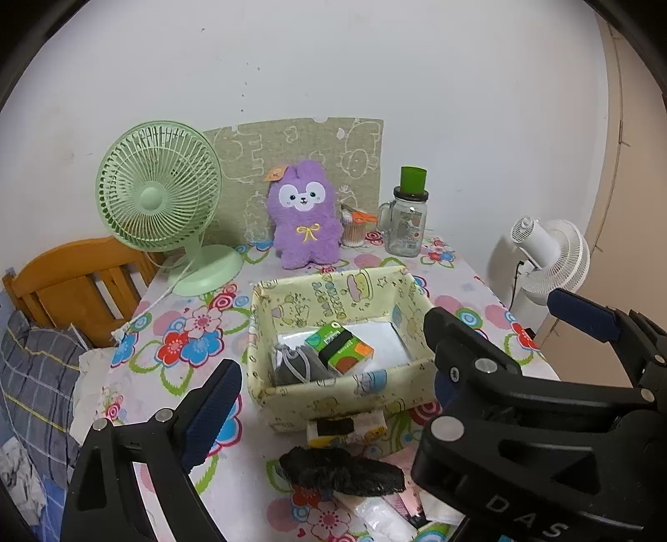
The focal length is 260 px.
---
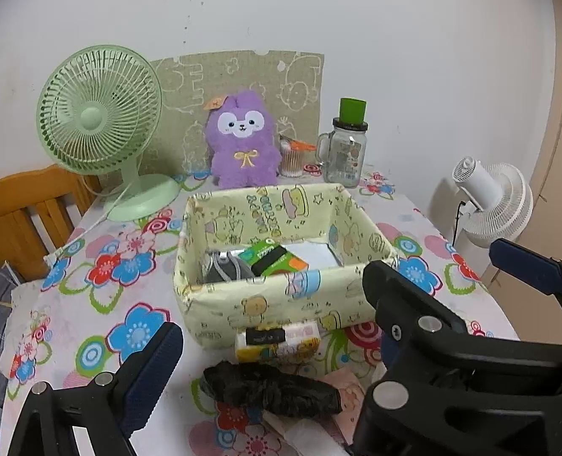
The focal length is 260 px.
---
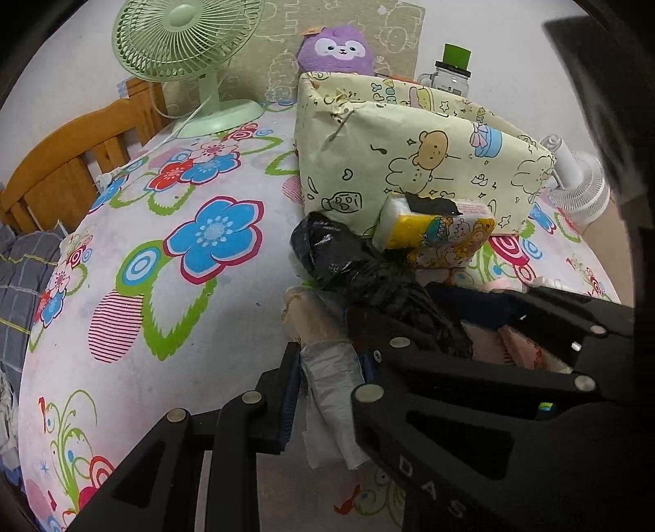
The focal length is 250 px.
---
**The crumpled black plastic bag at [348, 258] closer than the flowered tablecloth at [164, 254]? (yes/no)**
yes

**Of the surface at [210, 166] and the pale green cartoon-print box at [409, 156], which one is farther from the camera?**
the surface at [210, 166]

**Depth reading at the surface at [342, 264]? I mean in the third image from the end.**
approx. 20.1 inches

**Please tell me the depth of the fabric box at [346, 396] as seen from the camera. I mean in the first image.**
approx. 7.8 inches

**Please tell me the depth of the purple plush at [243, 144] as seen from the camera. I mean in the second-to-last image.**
approx. 18.5 inches

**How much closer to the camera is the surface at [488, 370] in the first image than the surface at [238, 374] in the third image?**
2.3 inches

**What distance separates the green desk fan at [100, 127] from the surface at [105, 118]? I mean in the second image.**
approx. 0.6 inches

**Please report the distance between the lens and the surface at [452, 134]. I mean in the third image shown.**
approx. 4.1 inches

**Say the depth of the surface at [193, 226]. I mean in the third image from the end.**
approx. 13.9 inches

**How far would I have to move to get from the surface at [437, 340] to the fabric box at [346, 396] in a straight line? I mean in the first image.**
approx. 4.8 inches

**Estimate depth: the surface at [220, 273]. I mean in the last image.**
approx. 6.2 inches

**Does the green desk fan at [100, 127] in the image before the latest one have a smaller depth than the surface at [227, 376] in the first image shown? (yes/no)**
no

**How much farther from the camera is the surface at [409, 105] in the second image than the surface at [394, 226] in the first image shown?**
3.4 inches

